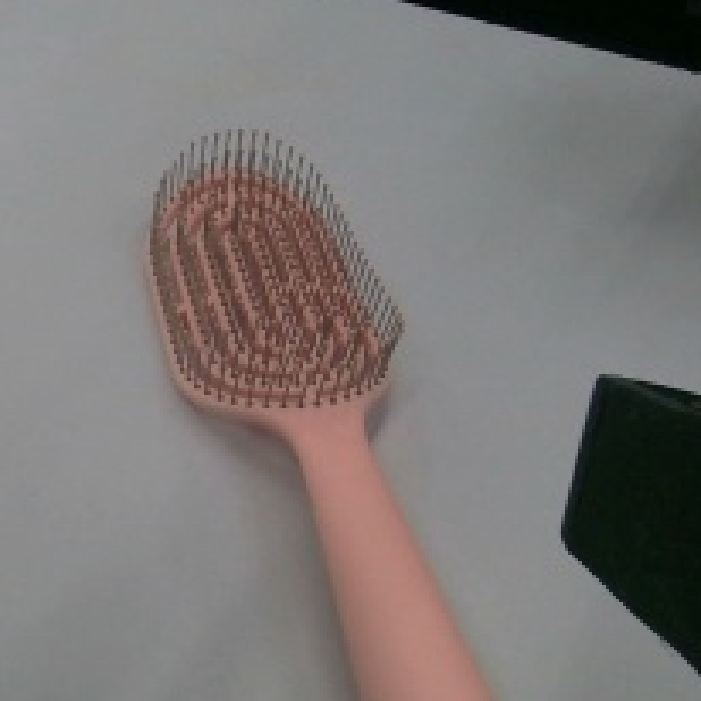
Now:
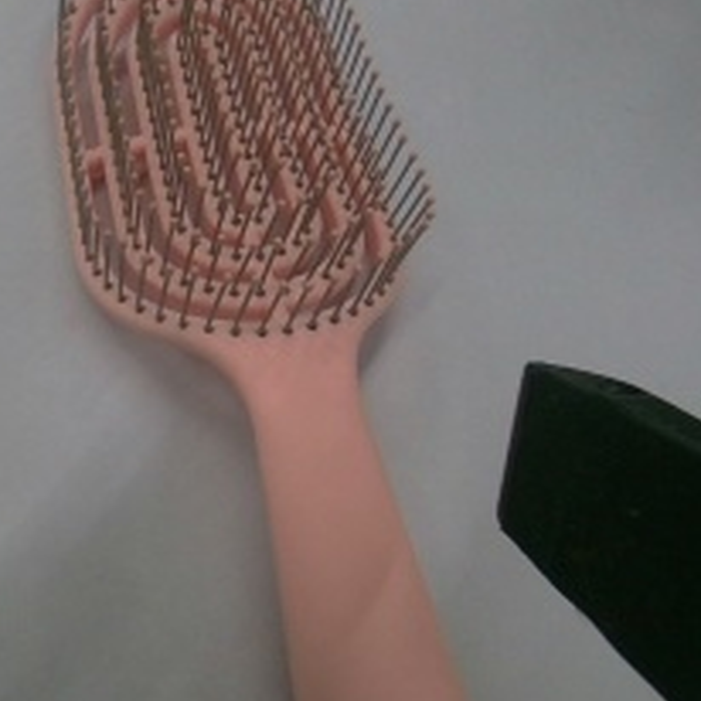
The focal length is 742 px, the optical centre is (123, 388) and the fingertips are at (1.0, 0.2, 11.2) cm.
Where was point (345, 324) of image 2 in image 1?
[355, 400]
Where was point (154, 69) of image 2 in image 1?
[216, 254]
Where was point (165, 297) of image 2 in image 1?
[236, 390]
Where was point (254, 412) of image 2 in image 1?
[301, 456]
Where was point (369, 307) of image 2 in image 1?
[369, 390]
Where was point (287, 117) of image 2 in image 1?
[305, 280]
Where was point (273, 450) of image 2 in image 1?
[316, 480]
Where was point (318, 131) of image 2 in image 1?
[326, 287]
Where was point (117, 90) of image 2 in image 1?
[192, 268]
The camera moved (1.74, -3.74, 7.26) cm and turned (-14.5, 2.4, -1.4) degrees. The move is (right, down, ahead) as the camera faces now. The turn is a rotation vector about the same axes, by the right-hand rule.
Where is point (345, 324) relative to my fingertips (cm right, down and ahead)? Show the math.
Match in image 1: (355, 400)
Lens distortion: small
Corrected for the turn = (355, 400) rotated by (14.5, -2.4, 1.4) degrees = (329, 215)
Shift in y = 215 − 324 = -109 px
Pixels from centre = 215 − 388 = -173 px
Depth = (focal length × move down − pixels from centre × move ahead) ÷ shift = (742 × (-3.74) − (-173) × 7.26) ÷ (-109) = (-2775.08 − (-1255.98)) ÷ (-109) = -1519.1 ÷ (-109) = 13.9 cm
Right of the camera = (x − centre x) × depth ÷ focal length = (345 − 123) × 13.9 ÷ 742 = 4.2 cm
Down from the camera = (y − centre y) × depth ÷ focal length = (324 − 388) × 13.9 ÷ 742 = -1.2 cm
From the fingertips = (right, down, depth) − fingertips = (4.2, -1.2, 13.9) − (1.0, 0.2, 11.2) = (3.2, -1.4, 2.7) cm
Between the fingers? no
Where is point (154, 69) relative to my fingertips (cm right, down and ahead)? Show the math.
Match in image 1: (216, 254)
Lens distortion: small
Corrected for the turn = (216, 254) rotated by (14.5, -2.4, 1.4) degrees = (197, 50)
Shift in x = 197 − 154 = 43 px
Pixels from centre = 197 − 123 = 74 px
Depth = (focal length × move right − pixels from centre × move ahead) ÷ shift = (742 × 1.74 − 74 × 7.26) ÷ 43 = (1291.08 − 537.24) ÷ 43 = 753.84 ÷ 43 = 17.5 cm
Right of the camera = (x − centre x) × depth ÷ focal length = (154 − 123) × 17.5 ÷ 742 = 0.7 cm
Down from the camera = (y − centre y) × depth ÷ focal length = (69 − 388) × 17.5 ÷ 742 = -7.5 cm
From the fingertips = (right, down, depth) − fingertips = (0.7, -7.5, 17.5) − (1.0, 0.2, 11.2) = (-0.3, -7.7, 6.3) cm
Between the fingers? no
